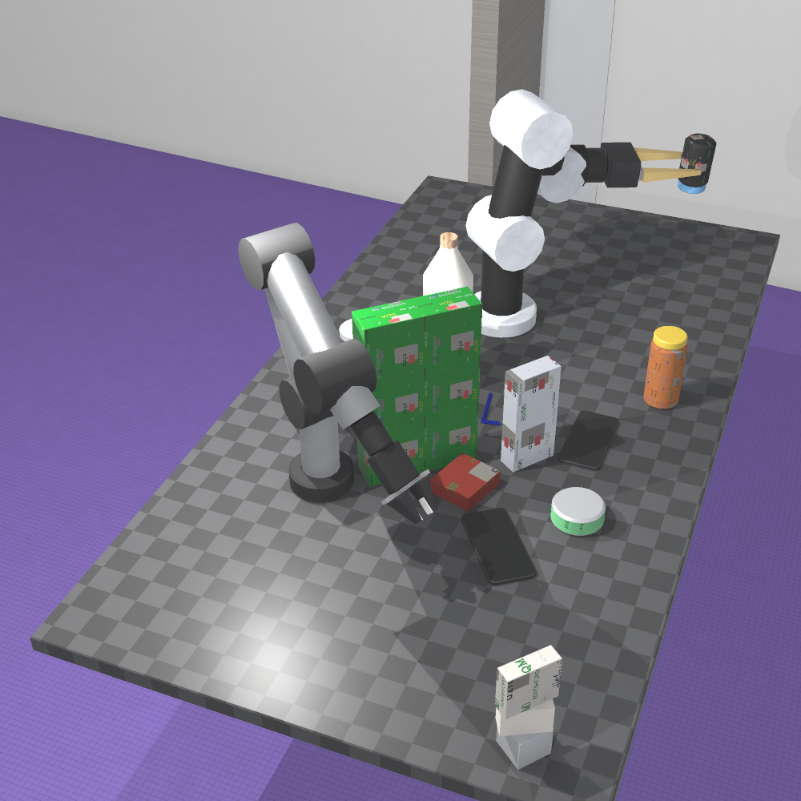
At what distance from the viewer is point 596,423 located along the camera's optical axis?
81.34 inches

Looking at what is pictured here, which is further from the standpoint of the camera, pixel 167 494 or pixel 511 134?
pixel 511 134

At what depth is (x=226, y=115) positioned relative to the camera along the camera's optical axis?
4.781m

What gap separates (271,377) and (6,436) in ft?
5.157

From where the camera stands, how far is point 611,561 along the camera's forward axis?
1.802 meters

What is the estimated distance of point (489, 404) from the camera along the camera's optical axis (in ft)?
6.977

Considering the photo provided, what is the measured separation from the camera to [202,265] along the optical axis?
4258mm

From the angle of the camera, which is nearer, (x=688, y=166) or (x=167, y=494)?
(x=167, y=494)

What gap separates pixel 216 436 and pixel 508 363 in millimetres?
574

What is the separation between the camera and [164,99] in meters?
4.881

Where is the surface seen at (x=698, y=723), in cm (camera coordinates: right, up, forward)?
(66.5, -72.1, 260.4)

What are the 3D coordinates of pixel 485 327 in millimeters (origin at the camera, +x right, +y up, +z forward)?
(166, 144, 2294)

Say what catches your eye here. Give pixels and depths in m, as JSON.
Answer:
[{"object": "phone", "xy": [498, 546], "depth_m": 1.818}, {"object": "box", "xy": [424, 375], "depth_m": 1.855}]

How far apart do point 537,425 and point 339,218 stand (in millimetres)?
2743

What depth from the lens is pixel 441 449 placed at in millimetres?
1960

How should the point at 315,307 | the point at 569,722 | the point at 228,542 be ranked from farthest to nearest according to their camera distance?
the point at 228,542 > the point at 315,307 > the point at 569,722

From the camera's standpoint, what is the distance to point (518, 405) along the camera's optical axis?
1890mm

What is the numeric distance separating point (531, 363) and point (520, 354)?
0.355m
